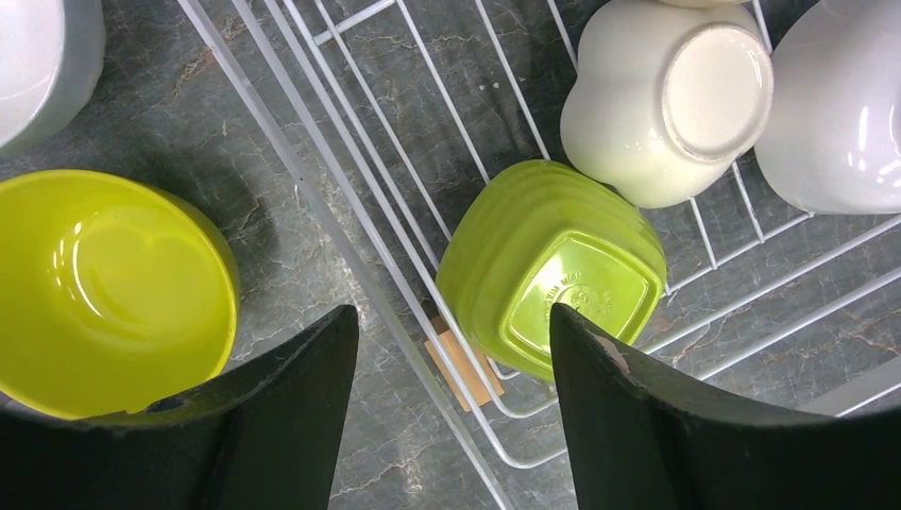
If this photo were rotated 90 degrees clockwise, would the dish rack located at (880, 381) end up nearer the top or bottom?
Answer: bottom
Would turning the camera right reduce the error in centring the dish rack located at (880, 381)?
Answer: yes
